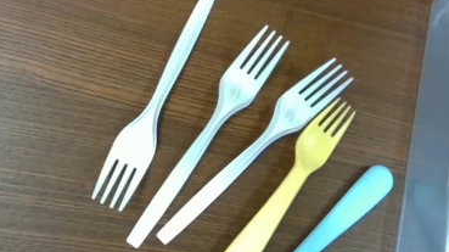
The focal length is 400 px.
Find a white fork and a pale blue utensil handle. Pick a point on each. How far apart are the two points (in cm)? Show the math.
White fork: at (243, 79), depth ≈ 27.4 cm
Pale blue utensil handle: at (370, 189), depth ≈ 27.6 cm
Difference across the image ≈ 11.7 cm
Depth difference = 27.6 − 27.4 = 0.2 cm
Total distance = √(difference across the image² + depth difference²) = √(11.7² + 0.2²) = 11.7 cm
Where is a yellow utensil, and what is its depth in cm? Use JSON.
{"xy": [325, 130], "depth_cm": 28.1}
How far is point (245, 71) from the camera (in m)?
0.276
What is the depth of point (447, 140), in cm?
27.0
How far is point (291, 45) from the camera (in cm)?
28.9
